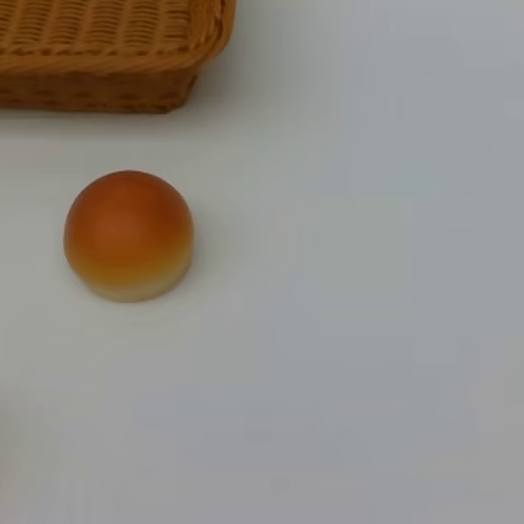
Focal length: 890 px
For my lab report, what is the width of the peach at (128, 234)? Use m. 0.061
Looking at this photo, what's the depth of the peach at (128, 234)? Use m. 0.403
